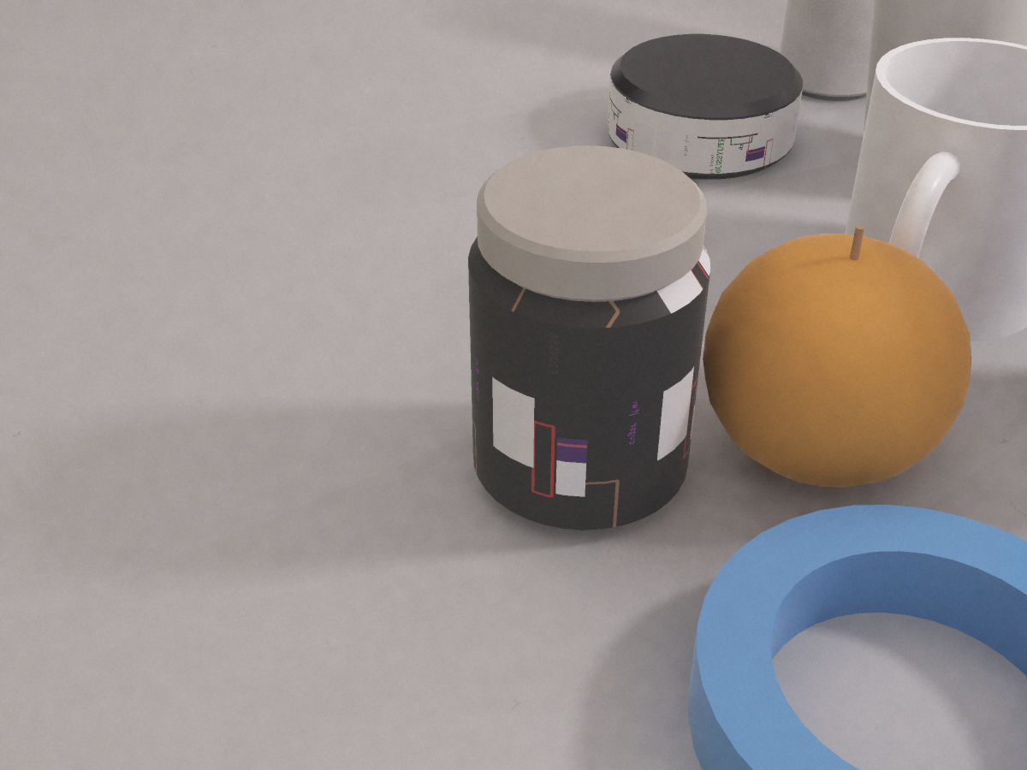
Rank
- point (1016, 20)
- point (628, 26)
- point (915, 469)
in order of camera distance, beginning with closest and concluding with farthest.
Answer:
point (915, 469) < point (1016, 20) < point (628, 26)

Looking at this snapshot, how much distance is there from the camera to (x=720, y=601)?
0.315 metres

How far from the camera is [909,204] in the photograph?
391 mm

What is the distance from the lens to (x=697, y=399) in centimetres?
41.9

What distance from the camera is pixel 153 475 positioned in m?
0.388

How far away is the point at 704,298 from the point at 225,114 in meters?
0.336

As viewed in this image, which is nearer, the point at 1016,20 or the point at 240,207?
the point at 1016,20

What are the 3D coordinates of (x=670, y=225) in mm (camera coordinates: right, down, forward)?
(40, -41, 319)

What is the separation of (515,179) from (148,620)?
158 mm

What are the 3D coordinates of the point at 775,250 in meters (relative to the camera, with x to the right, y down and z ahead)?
(0.078, -0.040, 0.369)

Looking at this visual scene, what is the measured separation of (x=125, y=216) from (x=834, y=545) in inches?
12.92

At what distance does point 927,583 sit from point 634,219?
0.126m

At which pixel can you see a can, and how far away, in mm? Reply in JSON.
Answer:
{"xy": [705, 103], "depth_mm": 521}

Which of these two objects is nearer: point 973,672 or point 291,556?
point 973,672

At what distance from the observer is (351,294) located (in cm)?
46.9

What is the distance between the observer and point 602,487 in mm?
351

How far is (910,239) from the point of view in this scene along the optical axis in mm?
392

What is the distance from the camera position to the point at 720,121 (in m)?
0.520
